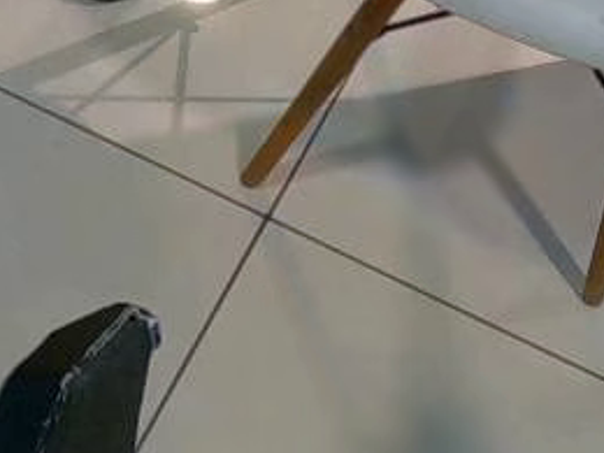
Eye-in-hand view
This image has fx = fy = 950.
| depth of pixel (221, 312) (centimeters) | 83.7 |
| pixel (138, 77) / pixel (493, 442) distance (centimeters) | 48.2 |
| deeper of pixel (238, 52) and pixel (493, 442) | pixel (238, 52) |
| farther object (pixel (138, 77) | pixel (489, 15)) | pixel (138, 77) |
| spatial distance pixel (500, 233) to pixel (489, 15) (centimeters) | 37.5 |
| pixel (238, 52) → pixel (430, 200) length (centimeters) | 25.0 |
